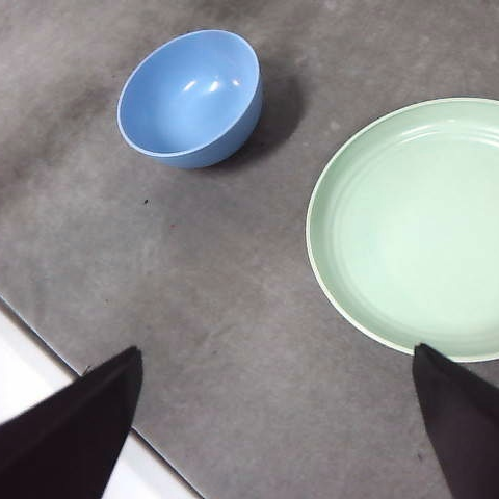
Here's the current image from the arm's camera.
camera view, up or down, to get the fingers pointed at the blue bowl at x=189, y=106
Up.

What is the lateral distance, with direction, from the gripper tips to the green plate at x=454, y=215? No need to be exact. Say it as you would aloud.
Right by thirteen centimetres.

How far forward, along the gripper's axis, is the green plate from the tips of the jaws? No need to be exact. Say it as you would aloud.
Twenty-three centimetres.

